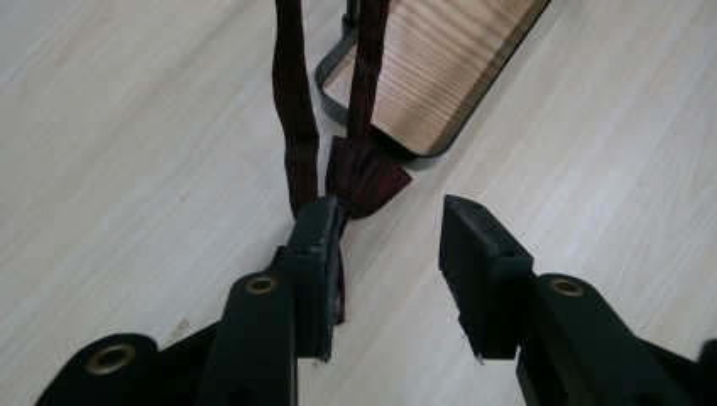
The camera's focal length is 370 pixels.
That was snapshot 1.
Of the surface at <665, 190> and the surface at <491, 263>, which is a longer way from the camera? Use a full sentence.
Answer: In this photo, of the surface at <665, 190> and the surface at <491, 263>, the more distant one is the surface at <665, 190>.
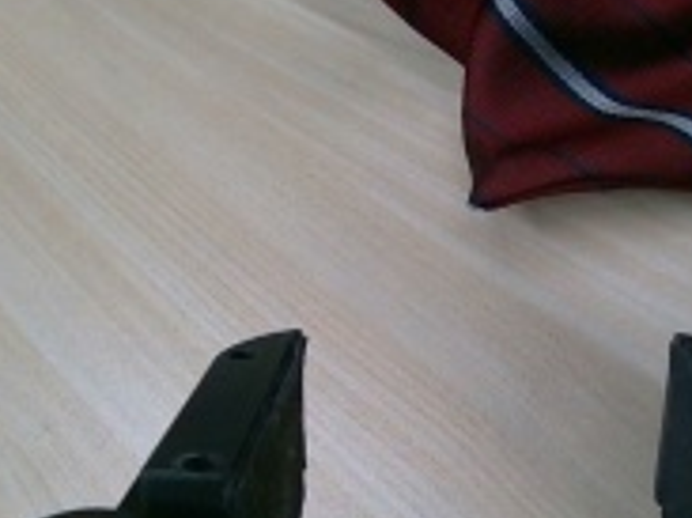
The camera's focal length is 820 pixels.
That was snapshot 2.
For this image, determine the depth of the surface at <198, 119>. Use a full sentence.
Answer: The camera sees the surface at <198, 119> at a depth of 0.216 meters.
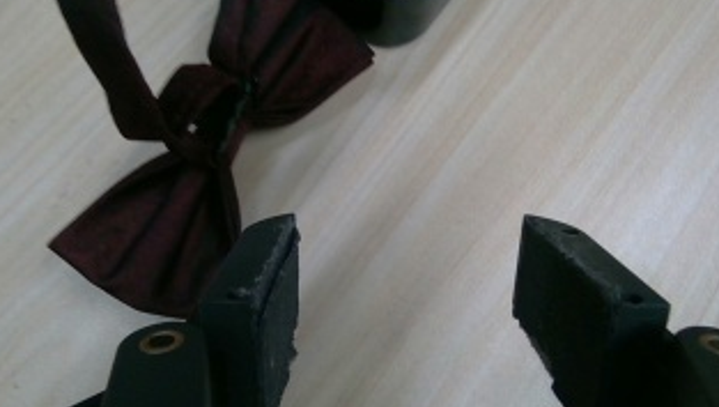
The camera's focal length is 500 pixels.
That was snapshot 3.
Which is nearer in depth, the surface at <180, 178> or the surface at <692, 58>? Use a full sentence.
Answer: Depth-wise, of the surface at <180, 178> and the surface at <692, 58>, the nearer is the surface at <180, 178>.
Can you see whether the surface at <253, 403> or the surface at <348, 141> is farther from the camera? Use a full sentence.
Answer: Seen from the camera, of the surface at <253, 403> and the surface at <348, 141> the further one is the surface at <348, 141>.
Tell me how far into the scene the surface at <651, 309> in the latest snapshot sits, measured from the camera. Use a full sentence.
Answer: Relative to the camera, the surface at <651, 309> in the latest snapshot sits at a depth of 0.068 meters.
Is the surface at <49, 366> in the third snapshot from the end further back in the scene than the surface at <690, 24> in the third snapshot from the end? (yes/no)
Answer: no
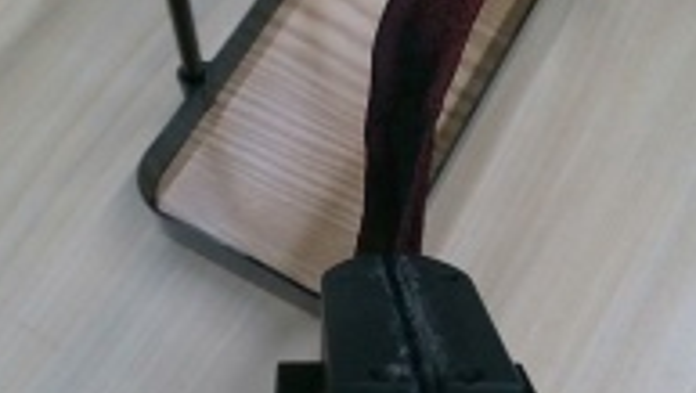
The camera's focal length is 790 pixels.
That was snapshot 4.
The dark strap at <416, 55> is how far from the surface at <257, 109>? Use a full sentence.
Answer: A string stretched from the surface at <257, 109> to the dark strap at <416, 55> would measure 0.193 meters.
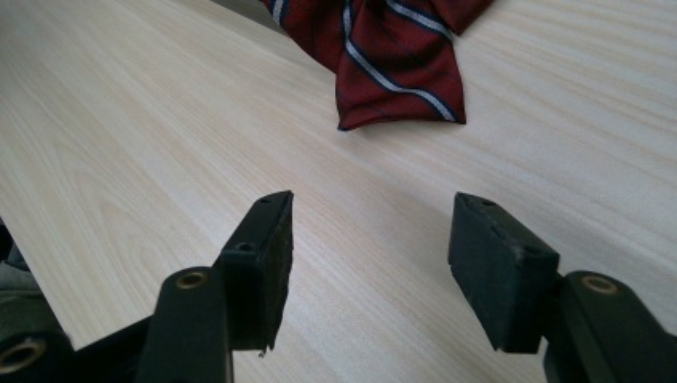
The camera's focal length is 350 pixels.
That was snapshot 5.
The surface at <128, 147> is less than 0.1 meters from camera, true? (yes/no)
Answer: no
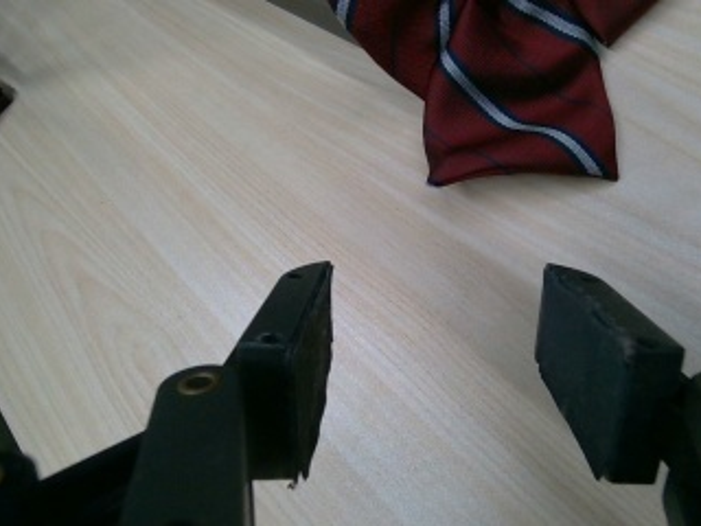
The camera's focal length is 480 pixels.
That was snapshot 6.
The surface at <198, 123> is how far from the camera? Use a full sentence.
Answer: The depth of the surface at <198, 123> is 0.228 meters.
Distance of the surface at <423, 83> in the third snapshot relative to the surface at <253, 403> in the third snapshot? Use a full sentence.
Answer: The direct distance between the surface at <253, 403> in the third snapshot and the surface at <423, 83> in the third snapshot works out to 0.142 meters.
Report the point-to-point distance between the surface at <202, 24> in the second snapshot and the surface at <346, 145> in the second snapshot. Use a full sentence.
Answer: Taking depth into account, the surface at <202, 24> in the second snapshot and the surface at <346, 145> in the second snapshot are 0.061 meters apart.
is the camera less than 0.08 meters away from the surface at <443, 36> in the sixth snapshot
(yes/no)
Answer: no
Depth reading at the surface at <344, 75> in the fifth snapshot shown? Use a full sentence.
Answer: The camera sees the surface at <344, 75> in the fifth snapshot shown at a depth of 0.172 meters.
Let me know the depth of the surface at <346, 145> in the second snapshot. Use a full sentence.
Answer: The surface at <346, 145> in the second snapshot sits 0.196 meters from the camera.
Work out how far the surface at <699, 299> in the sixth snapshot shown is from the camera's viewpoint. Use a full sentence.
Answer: Looking through the camera, the surface at <699, 299> in the sixth snapshot shown is about 0.127 meters away.
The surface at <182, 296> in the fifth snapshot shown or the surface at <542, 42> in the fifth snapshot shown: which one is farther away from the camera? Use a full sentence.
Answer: Of the surface at <182, 296> in the fifth snapshot shown and the surface at <542, 42> in the fifth snapshot shown, the one farther from the camera is the surface at <542, 42> in the fifth snapshot shown.
